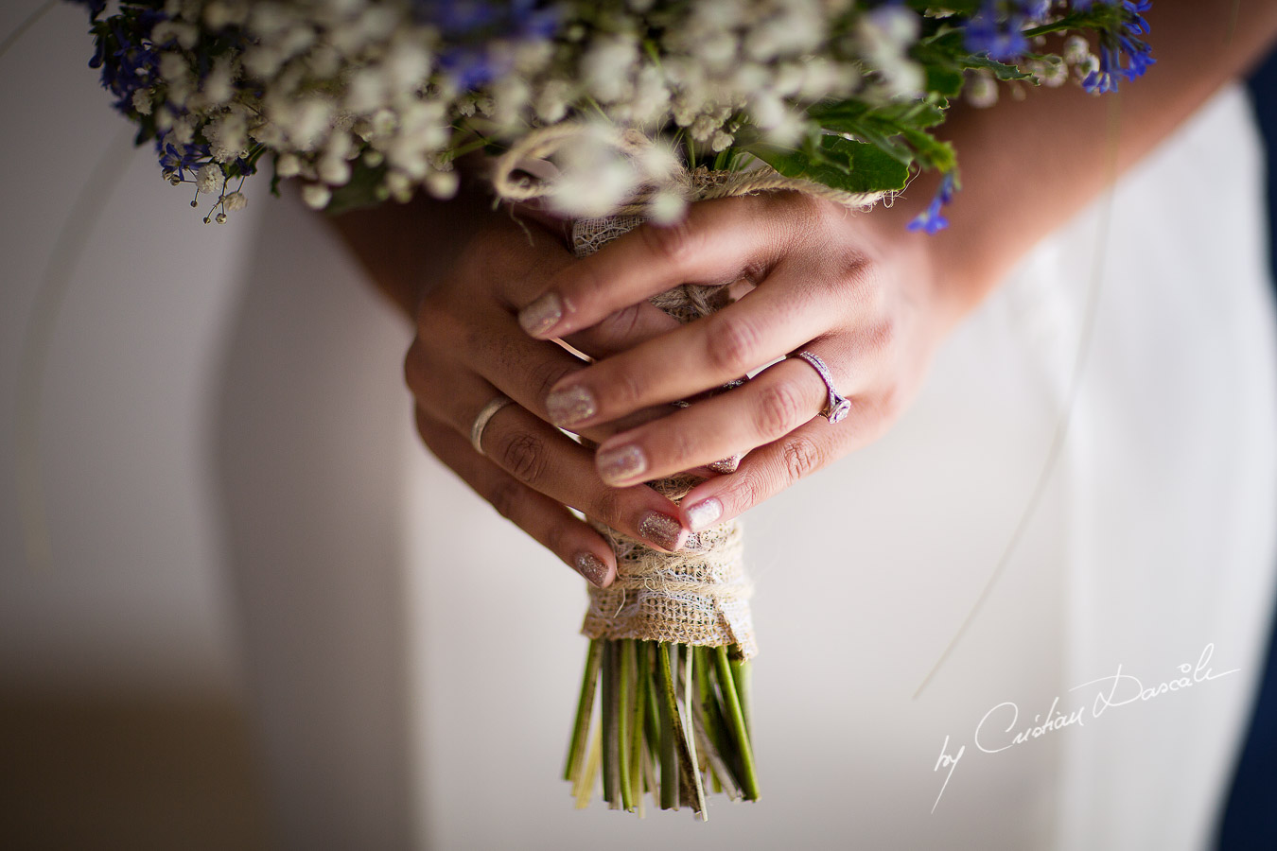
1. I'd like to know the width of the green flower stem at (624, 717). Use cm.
0.4 cm.
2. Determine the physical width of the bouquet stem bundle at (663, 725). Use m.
0.051 m.
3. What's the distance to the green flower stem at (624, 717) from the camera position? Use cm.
24.9 cm.
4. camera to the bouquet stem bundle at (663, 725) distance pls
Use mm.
249 mm.
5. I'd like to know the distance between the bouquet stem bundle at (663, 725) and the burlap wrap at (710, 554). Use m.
0.054 m.
